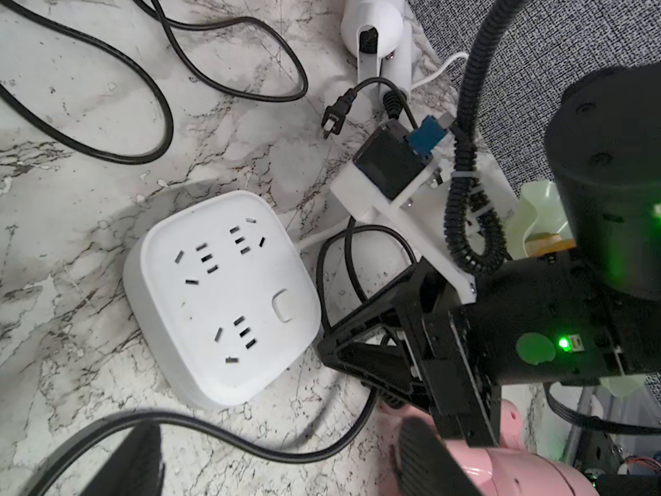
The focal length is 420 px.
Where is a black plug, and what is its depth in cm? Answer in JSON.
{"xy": [333, 117], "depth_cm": 36.6}
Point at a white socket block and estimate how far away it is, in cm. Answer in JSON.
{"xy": [220, 289], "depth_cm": 21.7}
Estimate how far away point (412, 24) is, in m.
0.584
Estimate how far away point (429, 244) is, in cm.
19.6
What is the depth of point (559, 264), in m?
0.178
